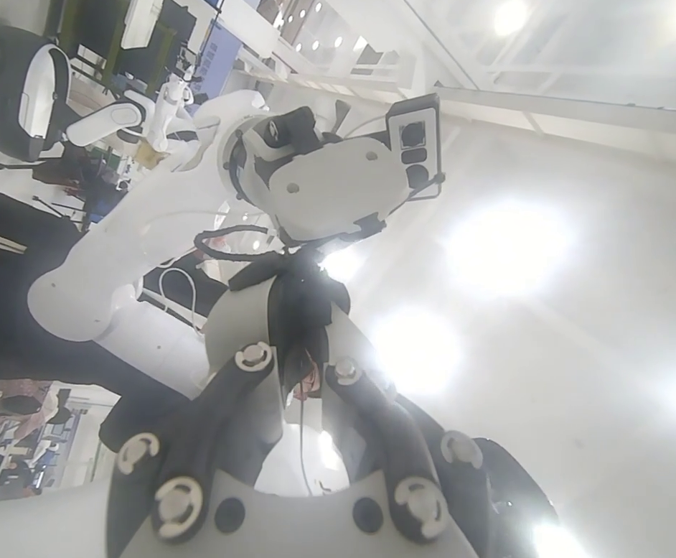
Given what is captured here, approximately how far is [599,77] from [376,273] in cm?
400.2

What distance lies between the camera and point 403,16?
559.2 cm

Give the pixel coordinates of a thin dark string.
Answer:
(301, 427)

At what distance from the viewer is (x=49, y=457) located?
356.9cm

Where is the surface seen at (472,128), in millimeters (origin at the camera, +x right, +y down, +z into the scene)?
(2357, -2674, 6127)

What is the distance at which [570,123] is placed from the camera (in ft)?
15.819

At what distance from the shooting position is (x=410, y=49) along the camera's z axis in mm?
5894

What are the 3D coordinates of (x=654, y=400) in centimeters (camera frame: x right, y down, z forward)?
(344.6, 135.5, 387.5)

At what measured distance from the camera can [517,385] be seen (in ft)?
15.164

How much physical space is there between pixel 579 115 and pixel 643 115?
63.8 cm

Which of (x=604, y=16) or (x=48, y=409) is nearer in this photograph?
(x=48, y=409)

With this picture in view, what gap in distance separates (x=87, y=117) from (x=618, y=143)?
5.880m

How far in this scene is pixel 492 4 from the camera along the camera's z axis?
5.611 metres

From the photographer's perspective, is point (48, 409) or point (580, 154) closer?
point (48, 409)

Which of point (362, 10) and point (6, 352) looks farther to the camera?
point (362, 10)

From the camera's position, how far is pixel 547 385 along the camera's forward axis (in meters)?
4.434

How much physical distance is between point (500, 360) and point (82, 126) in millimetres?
5349

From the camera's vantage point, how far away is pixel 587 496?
3.984 m
